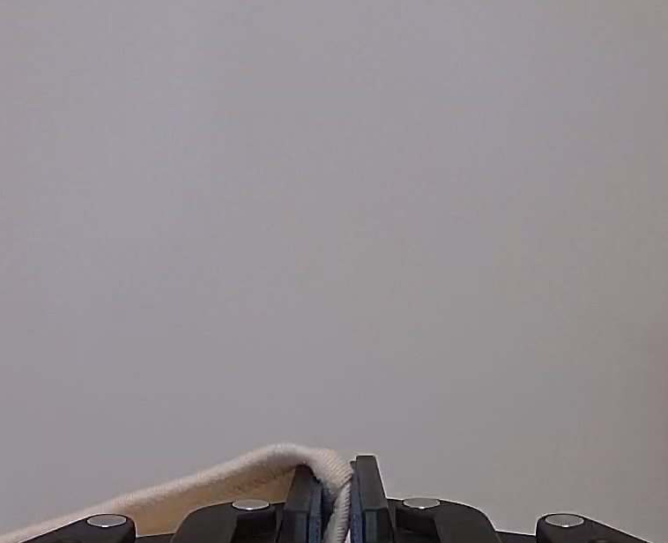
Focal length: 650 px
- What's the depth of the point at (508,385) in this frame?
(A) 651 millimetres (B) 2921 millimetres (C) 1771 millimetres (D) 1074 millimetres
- A
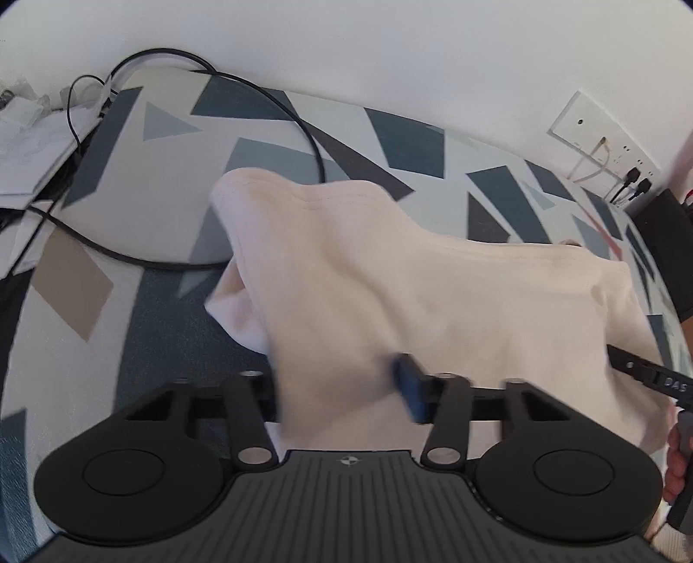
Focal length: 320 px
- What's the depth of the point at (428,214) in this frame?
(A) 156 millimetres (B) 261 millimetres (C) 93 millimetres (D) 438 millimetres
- B
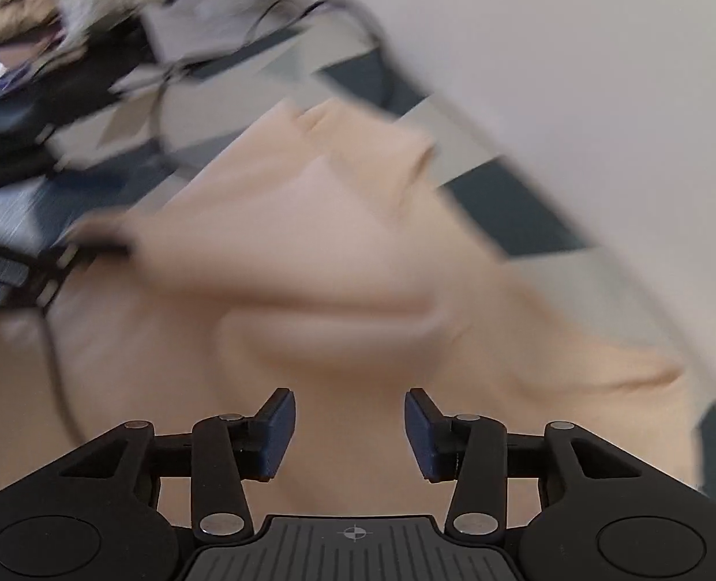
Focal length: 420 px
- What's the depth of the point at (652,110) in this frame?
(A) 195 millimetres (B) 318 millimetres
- A
